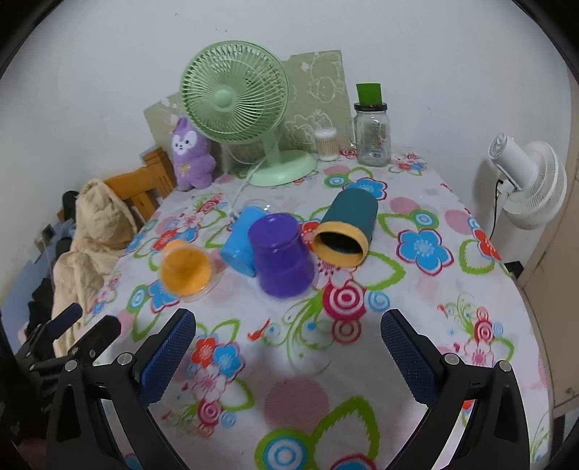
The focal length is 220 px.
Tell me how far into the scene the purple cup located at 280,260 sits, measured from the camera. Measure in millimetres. I'd say 215mm.
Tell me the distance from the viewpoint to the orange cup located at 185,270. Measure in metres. Approximately 0.294m.
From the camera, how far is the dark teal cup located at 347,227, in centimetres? Around 23.2cm.
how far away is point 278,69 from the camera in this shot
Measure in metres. The depth is 0.281m.
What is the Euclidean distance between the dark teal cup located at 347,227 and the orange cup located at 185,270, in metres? approx 0.226m
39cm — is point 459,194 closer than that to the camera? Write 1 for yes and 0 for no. 0
